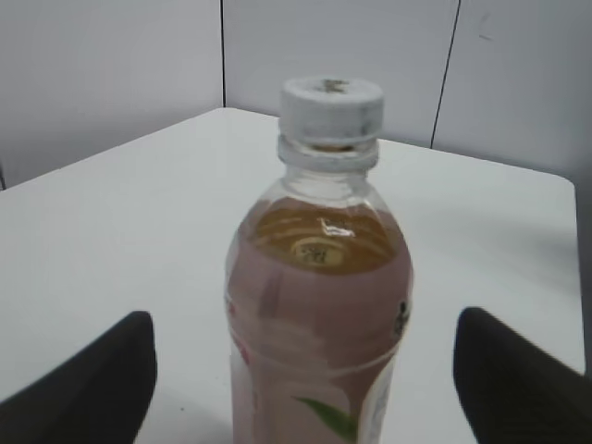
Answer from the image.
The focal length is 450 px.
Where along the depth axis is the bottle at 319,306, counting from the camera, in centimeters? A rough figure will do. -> 13 centimeters
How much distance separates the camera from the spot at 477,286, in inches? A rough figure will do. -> 15 inches
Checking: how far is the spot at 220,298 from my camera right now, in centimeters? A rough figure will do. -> 36 centimeters
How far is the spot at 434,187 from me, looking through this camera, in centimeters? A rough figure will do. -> 56 centimeters
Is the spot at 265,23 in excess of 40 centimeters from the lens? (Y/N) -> Y
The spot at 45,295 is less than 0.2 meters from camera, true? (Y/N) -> N
